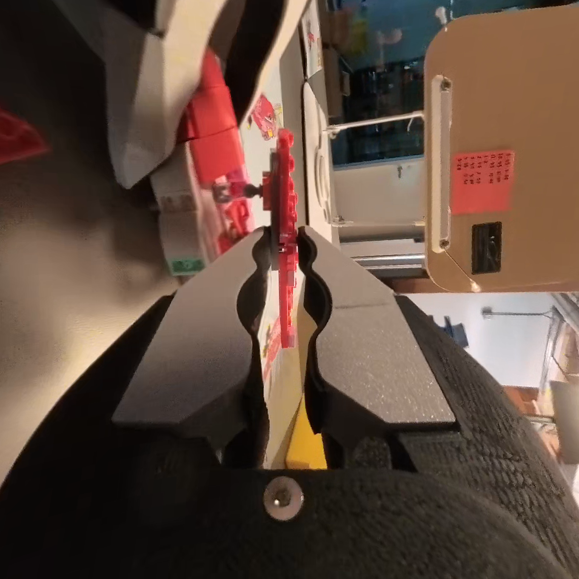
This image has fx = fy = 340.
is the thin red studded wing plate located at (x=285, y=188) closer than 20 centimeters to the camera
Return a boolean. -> True
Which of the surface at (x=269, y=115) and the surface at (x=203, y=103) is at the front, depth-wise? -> surface at (x=203, y=103)
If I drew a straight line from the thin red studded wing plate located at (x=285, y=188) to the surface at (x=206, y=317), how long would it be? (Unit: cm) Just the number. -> 5.9
